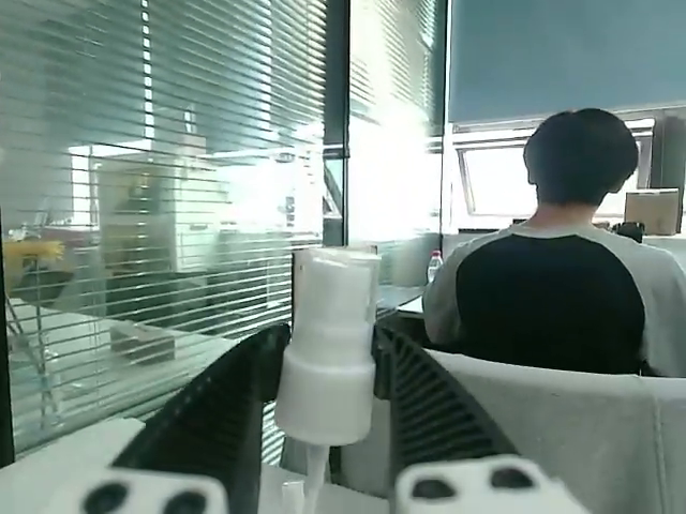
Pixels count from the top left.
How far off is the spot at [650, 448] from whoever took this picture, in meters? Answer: I'd say 0.458 m.
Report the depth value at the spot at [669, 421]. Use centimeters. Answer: Looks like 44.2 cm.
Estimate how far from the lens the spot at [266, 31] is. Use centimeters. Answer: About 114.2 cm.
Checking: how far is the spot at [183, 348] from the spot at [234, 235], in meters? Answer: It's about 0.277 m.
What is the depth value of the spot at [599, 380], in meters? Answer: Roughly 0.465 m.
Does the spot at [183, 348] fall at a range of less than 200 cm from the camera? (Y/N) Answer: Y
